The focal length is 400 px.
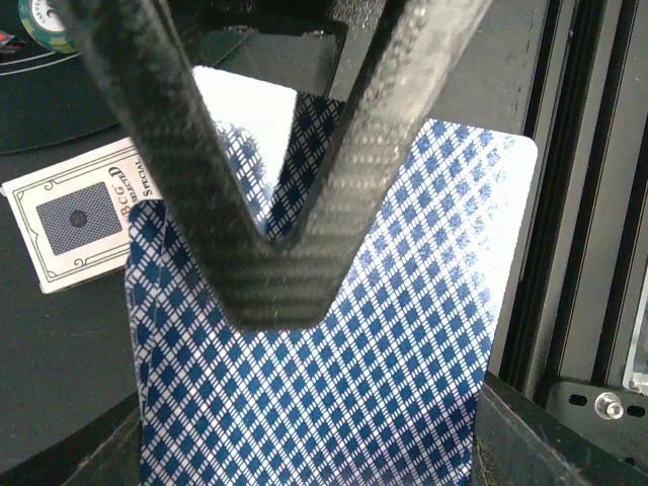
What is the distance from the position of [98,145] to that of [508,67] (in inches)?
9.74

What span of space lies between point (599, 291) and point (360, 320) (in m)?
0.24

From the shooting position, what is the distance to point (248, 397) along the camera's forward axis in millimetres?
64

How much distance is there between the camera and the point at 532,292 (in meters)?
0.24

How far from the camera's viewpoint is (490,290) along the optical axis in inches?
2.78

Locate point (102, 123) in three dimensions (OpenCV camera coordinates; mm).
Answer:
(-130, -72, 230)

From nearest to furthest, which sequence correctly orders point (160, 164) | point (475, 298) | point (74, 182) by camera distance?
point (160, 164), point (475, 298), point (74, 182)

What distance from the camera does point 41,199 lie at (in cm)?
21.3

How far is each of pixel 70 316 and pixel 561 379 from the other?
0.975 feet

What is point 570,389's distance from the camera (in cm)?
23.2

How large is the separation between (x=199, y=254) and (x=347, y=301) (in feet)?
0.08

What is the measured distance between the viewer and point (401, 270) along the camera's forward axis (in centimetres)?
6.7

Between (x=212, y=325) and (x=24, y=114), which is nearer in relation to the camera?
(x=212, y=325)

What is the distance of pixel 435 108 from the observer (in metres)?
0.23

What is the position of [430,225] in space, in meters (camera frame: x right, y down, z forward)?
(0.018, -0.004, 0.067)

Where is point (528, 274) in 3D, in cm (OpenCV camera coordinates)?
(12.6, 1.8, 24.6)

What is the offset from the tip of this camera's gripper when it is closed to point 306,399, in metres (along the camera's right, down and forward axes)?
(-0.004, -0.005, -0.022)

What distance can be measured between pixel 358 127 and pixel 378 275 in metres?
0.03

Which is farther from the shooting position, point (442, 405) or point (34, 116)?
point (34, 116)

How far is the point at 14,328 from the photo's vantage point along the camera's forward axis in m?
0.23

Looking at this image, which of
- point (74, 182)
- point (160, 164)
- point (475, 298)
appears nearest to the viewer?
point (160, 164)

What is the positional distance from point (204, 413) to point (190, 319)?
0.02 metres

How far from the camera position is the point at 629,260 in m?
0.24

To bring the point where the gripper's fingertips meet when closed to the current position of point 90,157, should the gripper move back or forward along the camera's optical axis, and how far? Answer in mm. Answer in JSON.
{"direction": "forward", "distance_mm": 117}

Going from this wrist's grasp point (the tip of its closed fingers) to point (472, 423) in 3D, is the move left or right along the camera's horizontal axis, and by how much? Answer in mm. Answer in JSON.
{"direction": "right", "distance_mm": 27}

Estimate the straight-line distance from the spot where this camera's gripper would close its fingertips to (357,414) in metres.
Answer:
0.03

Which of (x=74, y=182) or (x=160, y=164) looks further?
(x=74, y=182)
